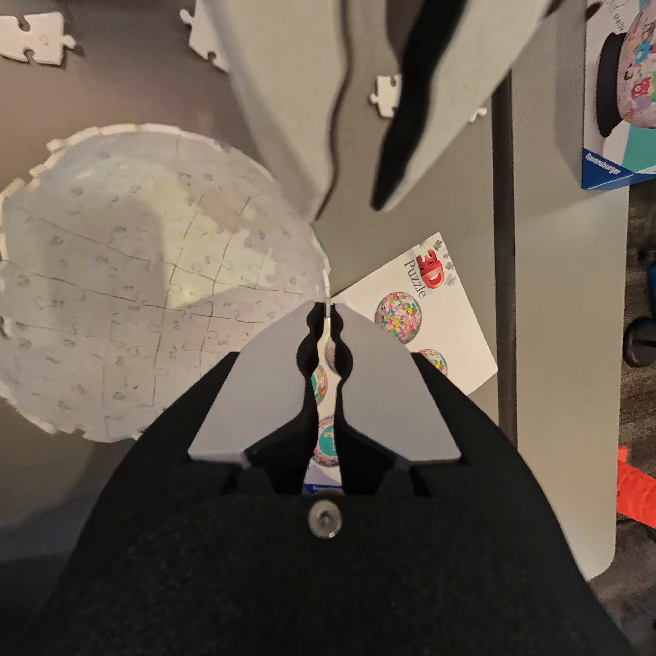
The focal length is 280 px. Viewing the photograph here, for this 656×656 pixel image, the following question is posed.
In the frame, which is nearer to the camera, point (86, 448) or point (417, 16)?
point (417, 16)

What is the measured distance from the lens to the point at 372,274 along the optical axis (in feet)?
0.74

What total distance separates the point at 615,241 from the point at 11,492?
1.830ft

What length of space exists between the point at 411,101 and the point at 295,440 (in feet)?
0.31

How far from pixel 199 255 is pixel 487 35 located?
0.531 ft

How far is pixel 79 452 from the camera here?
0.592 ft

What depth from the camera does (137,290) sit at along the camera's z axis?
6.32 inches

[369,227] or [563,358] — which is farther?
[563,358]

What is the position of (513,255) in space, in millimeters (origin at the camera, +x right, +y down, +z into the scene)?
(176, -69, 262)

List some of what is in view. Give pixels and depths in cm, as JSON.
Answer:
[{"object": "half-built puzzle ball", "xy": [142, 284], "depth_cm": 16.2}, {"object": "leaflet", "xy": [443, 312], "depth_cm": 24.8}]

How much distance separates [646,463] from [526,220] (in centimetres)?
207.7

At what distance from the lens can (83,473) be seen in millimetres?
182

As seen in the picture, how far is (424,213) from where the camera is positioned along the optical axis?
0.761 feet

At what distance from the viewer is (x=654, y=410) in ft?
4.68

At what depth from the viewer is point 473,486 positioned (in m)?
0.06

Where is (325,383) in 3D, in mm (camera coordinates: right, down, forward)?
(-2, 45, 224)

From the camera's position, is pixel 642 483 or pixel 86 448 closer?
pixel 86 448

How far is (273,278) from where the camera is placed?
176 mm
